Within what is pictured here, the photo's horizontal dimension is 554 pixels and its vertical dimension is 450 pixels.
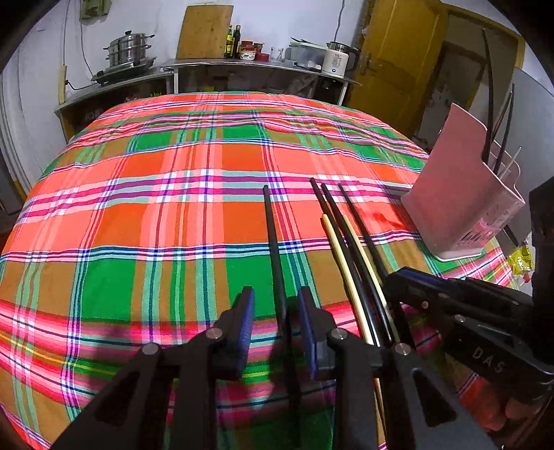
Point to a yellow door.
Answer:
(398, 58)

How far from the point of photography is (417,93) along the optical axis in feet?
3.98

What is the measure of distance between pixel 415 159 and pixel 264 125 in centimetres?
29.0

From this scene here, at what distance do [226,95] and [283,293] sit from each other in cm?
46.1

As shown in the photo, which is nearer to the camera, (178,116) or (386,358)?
(386,358)

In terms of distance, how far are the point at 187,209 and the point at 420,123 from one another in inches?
146.80

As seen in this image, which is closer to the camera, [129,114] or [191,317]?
[191,317]

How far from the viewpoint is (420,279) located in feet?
0.39

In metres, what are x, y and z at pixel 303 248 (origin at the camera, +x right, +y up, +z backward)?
(0.022, -0.007, -0.155)

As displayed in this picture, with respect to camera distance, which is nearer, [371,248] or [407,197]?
[371,248]

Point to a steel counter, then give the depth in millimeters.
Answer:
(242, 64), 792 millimeters

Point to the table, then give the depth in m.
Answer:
(172, 155), 0.194 m

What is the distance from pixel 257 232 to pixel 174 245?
0.200ft

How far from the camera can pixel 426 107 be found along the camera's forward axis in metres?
2.19

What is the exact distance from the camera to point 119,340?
0.09 meters

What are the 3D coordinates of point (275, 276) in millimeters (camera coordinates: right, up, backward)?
(1, -25, -136)

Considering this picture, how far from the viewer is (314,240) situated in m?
0.16

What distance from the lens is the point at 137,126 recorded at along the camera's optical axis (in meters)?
0.24

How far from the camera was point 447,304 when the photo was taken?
9.0cm

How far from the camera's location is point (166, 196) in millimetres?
160
